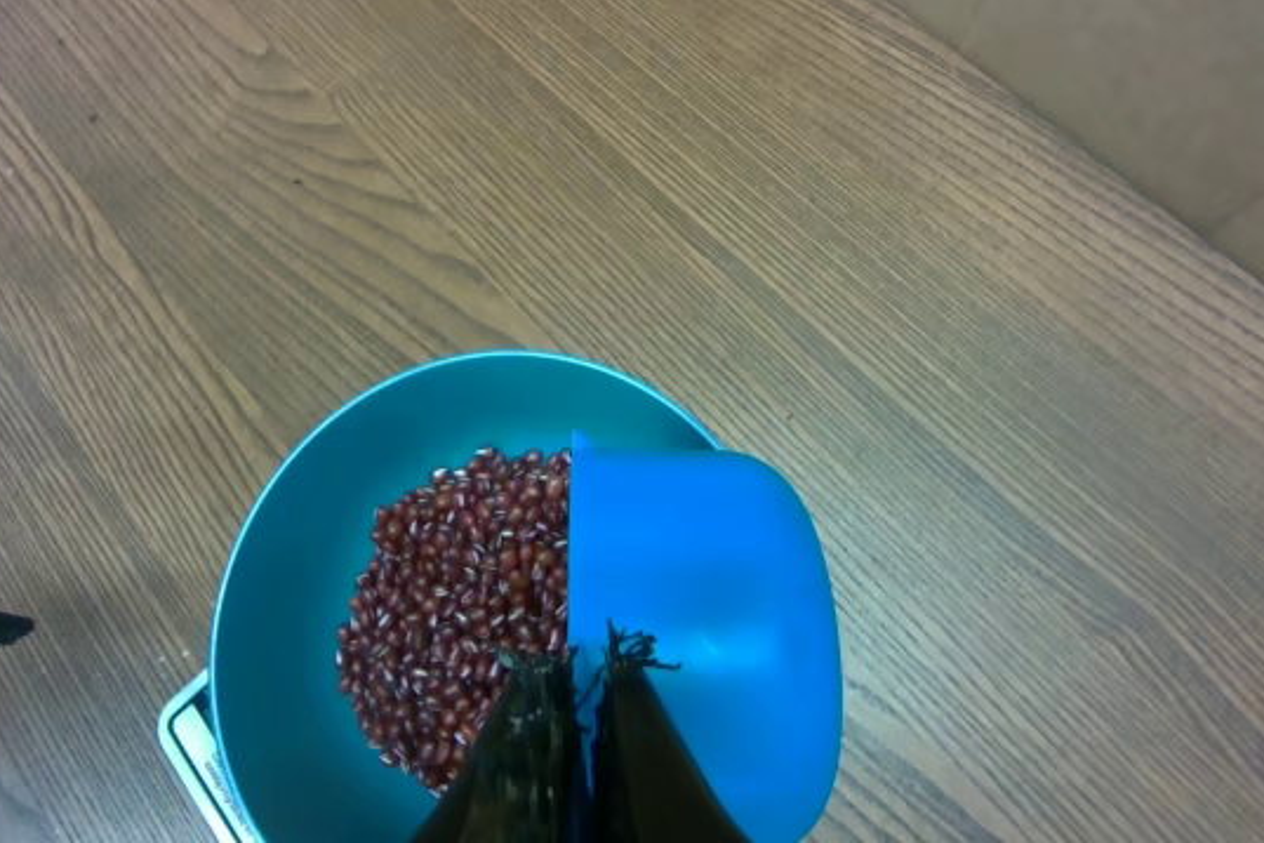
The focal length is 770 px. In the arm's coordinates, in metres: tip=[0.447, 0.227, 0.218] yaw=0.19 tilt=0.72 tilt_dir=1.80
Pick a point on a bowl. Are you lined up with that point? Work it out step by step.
Bowl: at (507, 399)
Spot straight below the gripper: (618, 659)
Error right in the picture ≈ -0.036 m
Error up in the picture ≈ 0.085 m
Picture right, in the arm's axes = (cos(yaw), sin(yaw)) = (cos(0.19), sin(0.19)) = (0.982, 0.189)
Picture up, in the arm's axes = (-sin(yaw), cos(yaw)) = (-0.189, 0.982)
Move = error right × picture right + error up × picture up = -0.036 × (0.982, 0.189) + 0.085 × (-0.189, 0.982) = (-0.051, 0.077) m
Goal = tip + move = (0.447, 0.227) + (-0.051, 0.077) = (0.396, 0.304) m
Length of the move = √((-0.051)² + 0.077²) = 0.092 m
Lined up (within 0.02 m)? 0.092 ≥ 0.02, so no
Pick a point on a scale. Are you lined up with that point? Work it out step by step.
Scale: at (184, 728)
Spot straight below the gripper: (618, 659)
Error right in the picture ≈ -0.169 m
Error up in the picture ≈ -0.027 m
Picture right, in the arm's axes = (cos(yaw), sin(yaw)) = (cos(0.19), sin(0.19)) = (0.982, 0.189)
Picture up, in the arm's axes = (-sin(yaw), cos(yaw)) = (-0.189, 0.982)
Move = error right × picture right + error up × picture up = -0.169 × (0.982, 0.189) + (-0.027) × (-0.189, 0.982) = (-0.161, -0.058) m
Goal = tip + move = (0.447, 0.227) + (-0.161, -0.058) = (0.286, 0.169) m
Length of the move = √((-0.161)² + (-0.058)²) = 0.171 m
Lined up (within 0.02 m)? 0.171 ≥ 0.02, so no
